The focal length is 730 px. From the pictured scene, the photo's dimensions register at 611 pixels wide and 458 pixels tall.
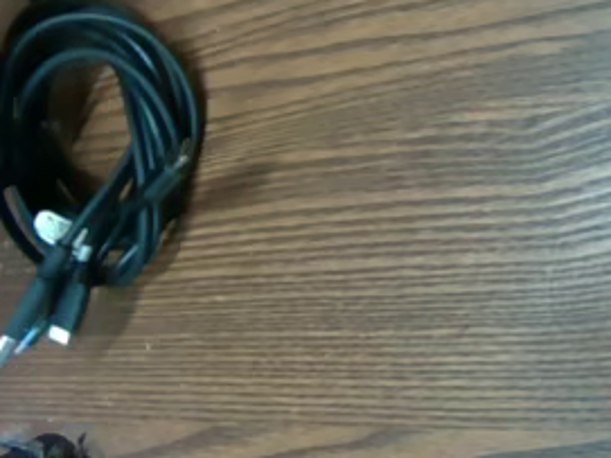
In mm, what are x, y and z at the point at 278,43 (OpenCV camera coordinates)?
(-8, -65, 263)

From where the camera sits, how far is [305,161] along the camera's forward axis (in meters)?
0.256

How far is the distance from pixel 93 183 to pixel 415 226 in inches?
6.02

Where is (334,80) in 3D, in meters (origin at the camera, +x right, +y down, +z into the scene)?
(0.011, -0.050, 0.248)

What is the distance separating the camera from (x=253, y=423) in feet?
0.889

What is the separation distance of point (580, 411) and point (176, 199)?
0.551ft

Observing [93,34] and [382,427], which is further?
[93,34]

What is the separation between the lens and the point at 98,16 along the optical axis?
11.58 inches

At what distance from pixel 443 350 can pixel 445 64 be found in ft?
0.291

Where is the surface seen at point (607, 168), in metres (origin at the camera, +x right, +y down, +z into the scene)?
(0.083, -0.017, 0.190)

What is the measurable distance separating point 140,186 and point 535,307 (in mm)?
153

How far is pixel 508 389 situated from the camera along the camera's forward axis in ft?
0.687

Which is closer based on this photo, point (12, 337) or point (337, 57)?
point (337, 57)

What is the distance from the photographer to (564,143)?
19.8cm

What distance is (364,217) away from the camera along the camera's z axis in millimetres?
241

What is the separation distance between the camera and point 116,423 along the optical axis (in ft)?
1.036

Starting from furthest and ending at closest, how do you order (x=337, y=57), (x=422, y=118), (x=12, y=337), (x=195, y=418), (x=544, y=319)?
(x=12, y=337), (x=195, y=418), (x=337, y=57), (x=422, y=118), (x=544, y=319)

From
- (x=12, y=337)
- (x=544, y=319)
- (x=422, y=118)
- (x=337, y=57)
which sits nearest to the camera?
(x=544, y=319)

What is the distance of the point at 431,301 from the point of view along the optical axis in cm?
22.5

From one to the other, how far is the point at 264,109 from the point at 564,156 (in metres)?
0.113

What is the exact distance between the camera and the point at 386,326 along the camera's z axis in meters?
0.236

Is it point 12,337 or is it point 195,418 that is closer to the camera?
point 195,418

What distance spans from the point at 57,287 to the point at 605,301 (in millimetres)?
203
